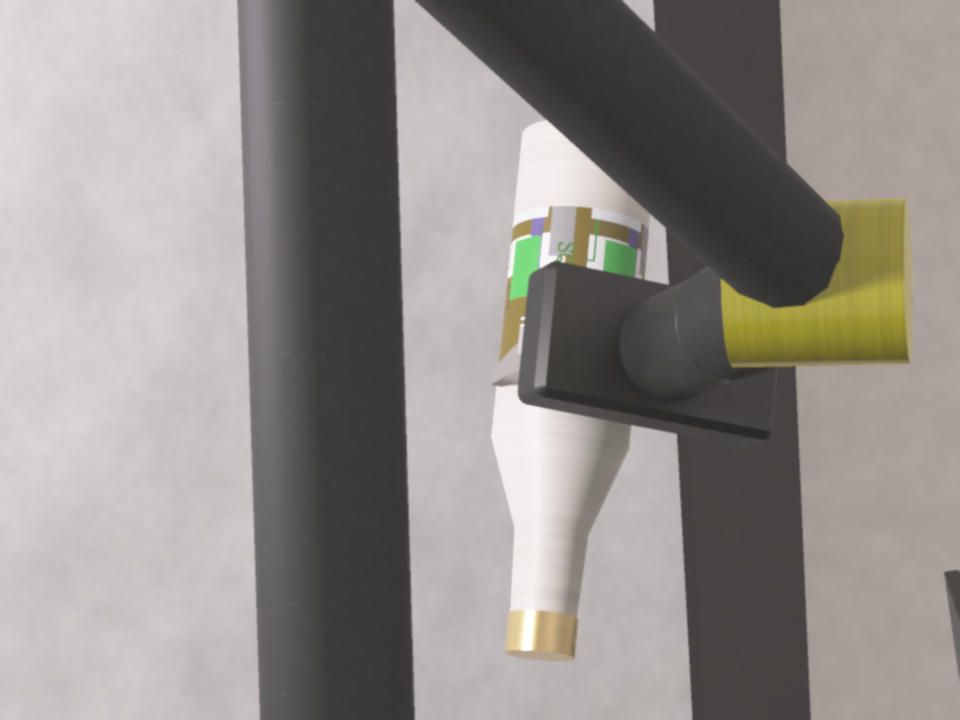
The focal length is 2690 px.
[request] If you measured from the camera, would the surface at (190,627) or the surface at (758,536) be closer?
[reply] surface at (190,627)
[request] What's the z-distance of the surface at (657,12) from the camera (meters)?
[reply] 3.20
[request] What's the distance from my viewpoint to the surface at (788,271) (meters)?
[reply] 0.93
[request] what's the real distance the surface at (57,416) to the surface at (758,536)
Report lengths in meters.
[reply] 1.91
